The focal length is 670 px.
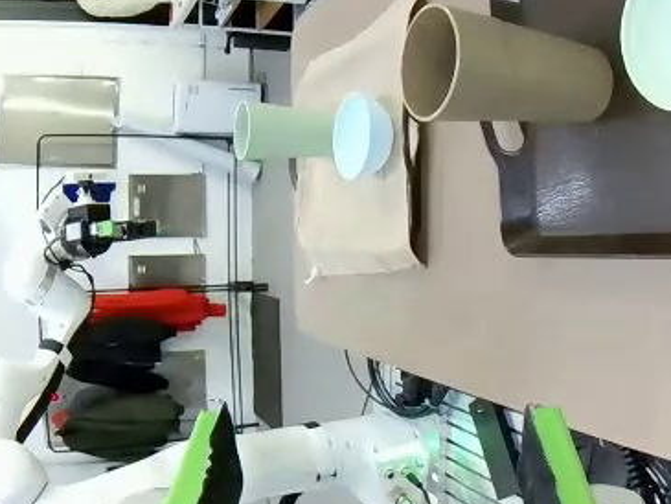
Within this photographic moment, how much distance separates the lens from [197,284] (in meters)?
4.383

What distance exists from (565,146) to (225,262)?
4.012 meters

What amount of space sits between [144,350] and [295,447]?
329.4 centimetres

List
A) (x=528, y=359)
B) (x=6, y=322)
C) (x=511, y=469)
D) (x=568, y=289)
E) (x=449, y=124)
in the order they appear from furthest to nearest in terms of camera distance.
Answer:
(x=6, y=322) > (x=511, y=469) > (x=449, y=124) > (x=528, y=359) > (x=568, y=289)

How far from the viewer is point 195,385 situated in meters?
4.295

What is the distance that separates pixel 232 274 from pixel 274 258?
40.3cm

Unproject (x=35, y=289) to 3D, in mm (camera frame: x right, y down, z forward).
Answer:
(-516, 65, 1071)

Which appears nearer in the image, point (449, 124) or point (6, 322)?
point (449, 124)

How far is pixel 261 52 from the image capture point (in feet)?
14.876

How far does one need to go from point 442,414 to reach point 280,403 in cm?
329.6

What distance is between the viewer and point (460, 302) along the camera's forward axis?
2.430ft

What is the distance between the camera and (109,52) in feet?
13.616

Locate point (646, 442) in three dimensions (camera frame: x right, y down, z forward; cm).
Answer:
(25.0, 15.5, 48.6)

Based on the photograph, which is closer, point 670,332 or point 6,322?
point 670,332

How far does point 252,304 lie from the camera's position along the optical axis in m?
4.456

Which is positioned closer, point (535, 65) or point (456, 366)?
point (535, 65)

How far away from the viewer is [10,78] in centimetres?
390.5

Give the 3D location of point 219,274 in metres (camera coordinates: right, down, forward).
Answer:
(-0.778, 0.154, 4.439)

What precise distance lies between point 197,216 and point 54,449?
1.853 meters

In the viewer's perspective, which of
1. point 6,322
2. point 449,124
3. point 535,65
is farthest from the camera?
point 6,322

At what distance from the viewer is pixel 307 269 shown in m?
1.190

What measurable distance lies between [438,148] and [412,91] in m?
0.269

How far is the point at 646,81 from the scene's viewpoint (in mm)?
414
